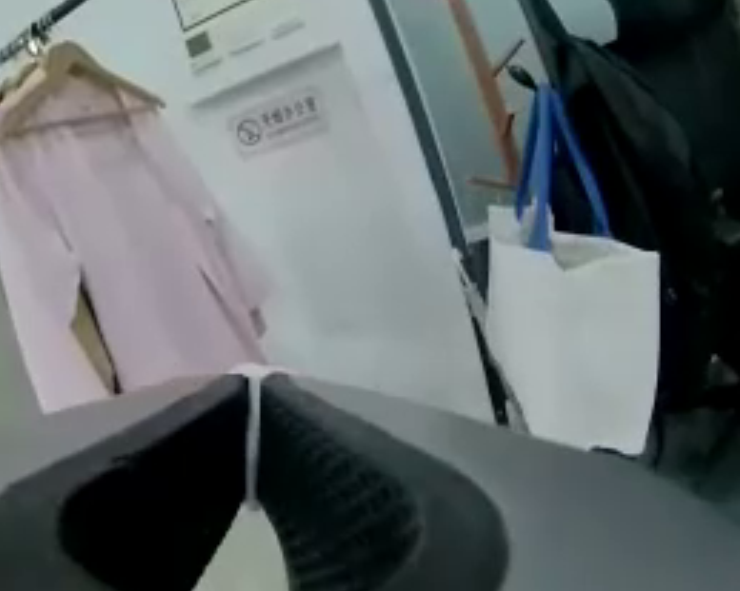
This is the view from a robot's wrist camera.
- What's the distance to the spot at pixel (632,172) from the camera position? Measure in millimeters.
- 465 millimeters.
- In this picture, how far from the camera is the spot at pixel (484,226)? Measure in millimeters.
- 1391 millimeters.
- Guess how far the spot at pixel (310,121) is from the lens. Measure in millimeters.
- 951 millimeters.
